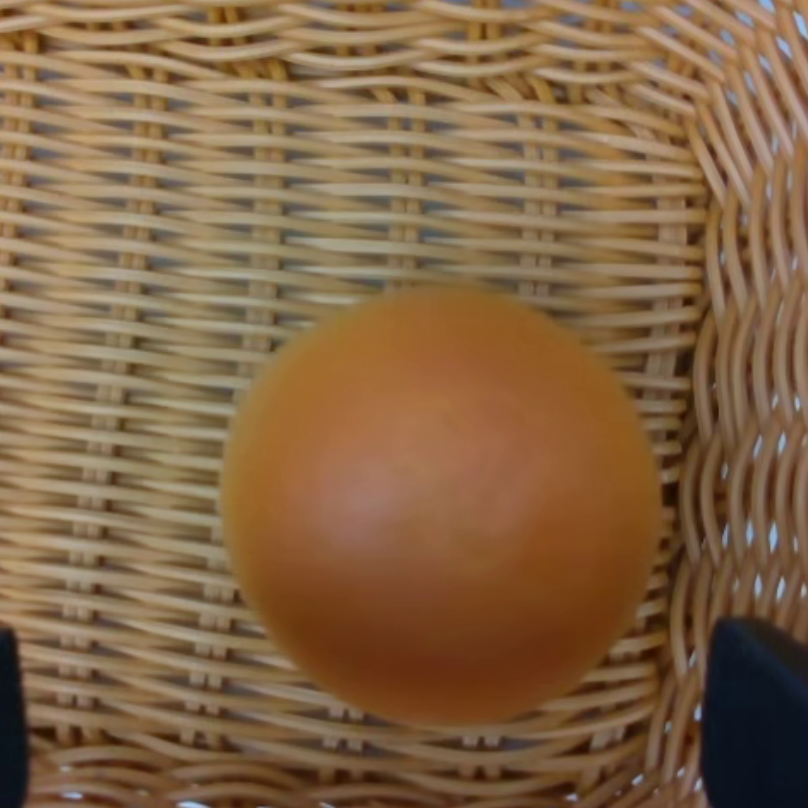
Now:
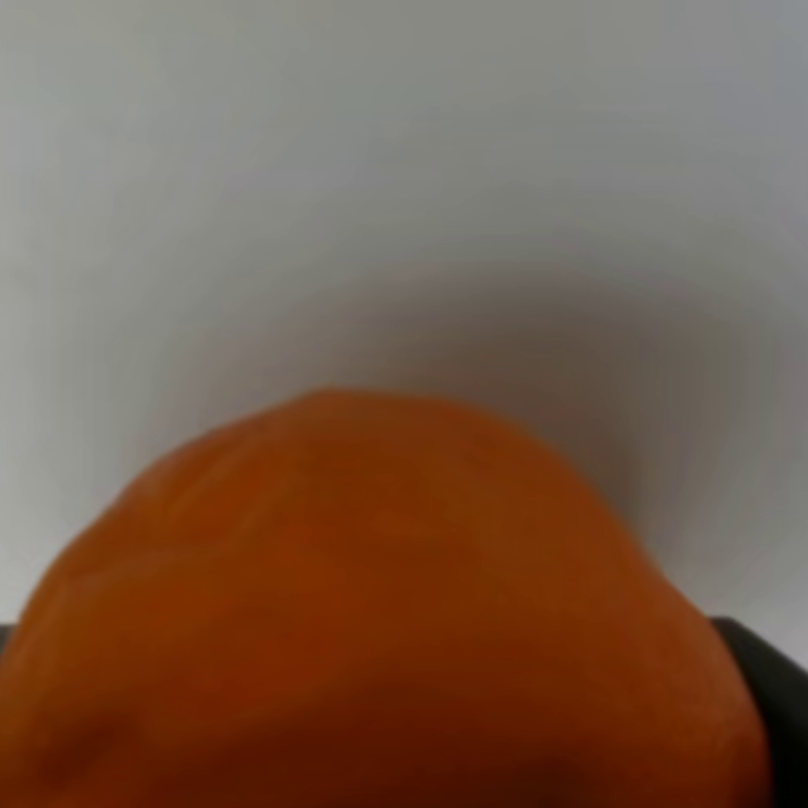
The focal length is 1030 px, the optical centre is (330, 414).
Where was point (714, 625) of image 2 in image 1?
on the gripper
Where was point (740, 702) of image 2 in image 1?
on the gripper
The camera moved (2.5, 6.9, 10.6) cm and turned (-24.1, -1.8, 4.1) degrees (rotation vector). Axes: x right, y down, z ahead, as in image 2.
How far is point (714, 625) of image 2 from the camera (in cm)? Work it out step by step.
Match in image 1: it moves with the camera, so can't triangulate
Estimated depth ≈ 11.5 cm
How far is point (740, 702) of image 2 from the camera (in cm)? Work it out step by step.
Match in image 1: it moves with the camera, so can't triangulate
Estimated depth ≈ 9.2 cm
